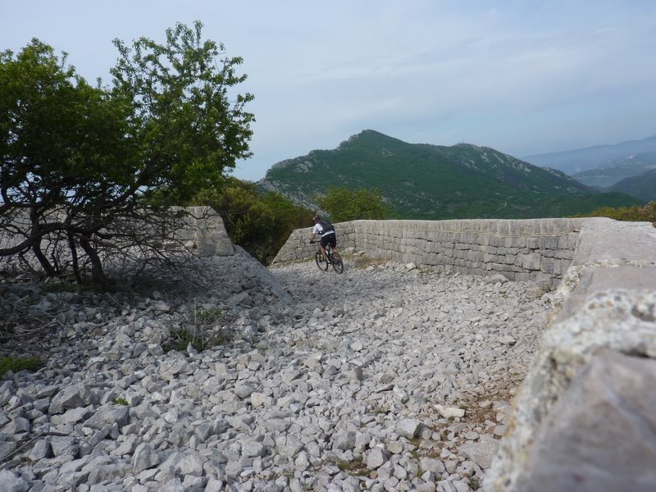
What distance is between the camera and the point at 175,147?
721 centimetres

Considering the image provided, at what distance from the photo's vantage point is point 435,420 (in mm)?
3562

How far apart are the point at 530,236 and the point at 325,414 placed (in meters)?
6.03

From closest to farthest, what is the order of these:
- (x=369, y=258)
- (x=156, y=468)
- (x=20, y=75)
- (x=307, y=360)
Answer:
(x=156, y=468)
(x=307, y=360)
(x=20, y=75)
(x=369, y=258)

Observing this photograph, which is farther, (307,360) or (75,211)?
(75,211)

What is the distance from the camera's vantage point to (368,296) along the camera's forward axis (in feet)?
29.2

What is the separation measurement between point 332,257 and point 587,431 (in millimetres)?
12610

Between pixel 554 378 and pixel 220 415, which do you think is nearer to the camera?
pixel 554 378

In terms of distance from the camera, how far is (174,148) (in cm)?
720

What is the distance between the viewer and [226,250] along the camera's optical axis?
1067cm

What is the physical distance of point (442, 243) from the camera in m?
11.0

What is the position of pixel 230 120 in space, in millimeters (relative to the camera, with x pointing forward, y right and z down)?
(9656, -2088, -2683)

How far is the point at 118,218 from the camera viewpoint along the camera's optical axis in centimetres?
699

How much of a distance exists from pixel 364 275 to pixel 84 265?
23.9 ft

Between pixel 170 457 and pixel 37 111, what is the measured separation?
5092 mm

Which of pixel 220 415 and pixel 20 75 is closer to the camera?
pixel 220 415

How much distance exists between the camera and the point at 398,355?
5125 millimetres

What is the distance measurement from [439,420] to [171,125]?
6253 mm

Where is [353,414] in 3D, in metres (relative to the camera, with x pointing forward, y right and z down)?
(3.65, 0.21, 1.36)

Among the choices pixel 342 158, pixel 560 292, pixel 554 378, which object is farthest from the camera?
pixel 342 158

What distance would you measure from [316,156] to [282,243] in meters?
57.5

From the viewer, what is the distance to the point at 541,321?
229 inches

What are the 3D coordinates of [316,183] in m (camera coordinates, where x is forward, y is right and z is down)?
(62.97, -1.65, -8.72)
